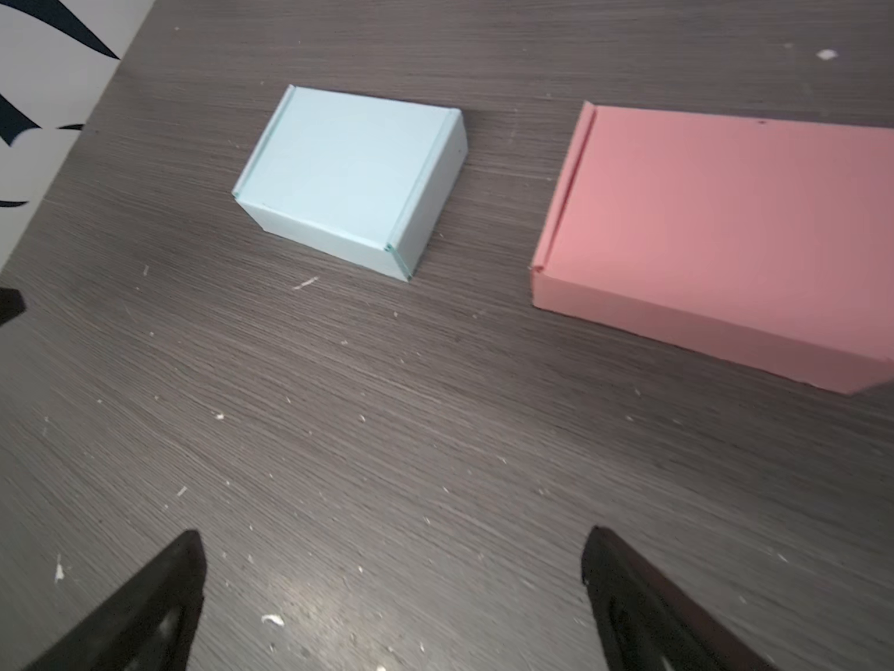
[request] Sideways, where's the pink box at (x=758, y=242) compared to the fingertips?
[reply] Should be 161 mm to the right.
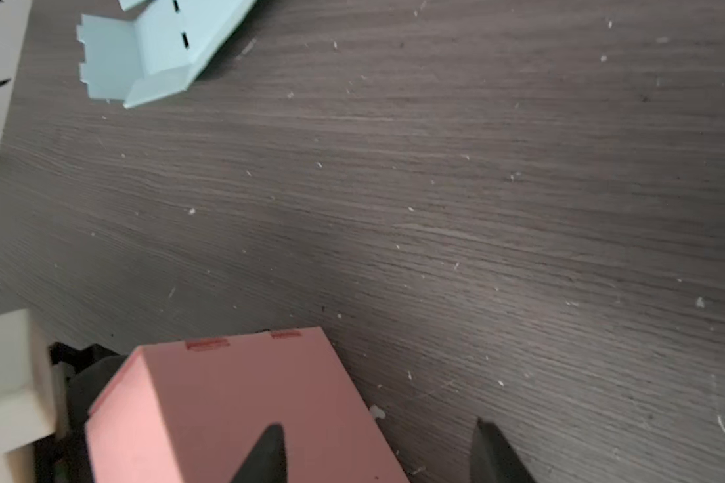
[request] Sideways, where's the pink box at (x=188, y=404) compared to the fingertips?
[reply] Should be 75 mm to the left.
